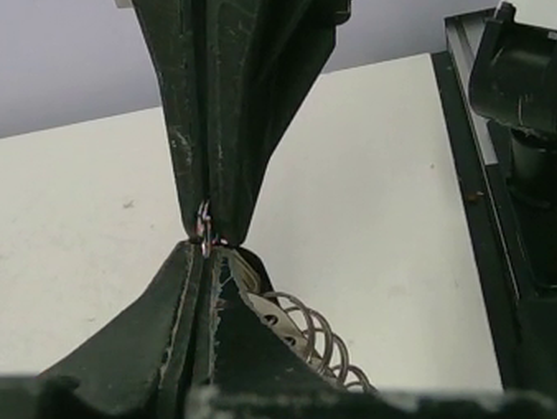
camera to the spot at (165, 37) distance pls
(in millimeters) 150
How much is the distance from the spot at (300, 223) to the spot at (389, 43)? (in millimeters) 312
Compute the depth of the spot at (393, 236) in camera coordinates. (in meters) 0.530
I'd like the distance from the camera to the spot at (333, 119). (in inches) 26.5
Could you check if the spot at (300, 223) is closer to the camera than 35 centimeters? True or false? False.
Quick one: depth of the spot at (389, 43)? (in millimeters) 771
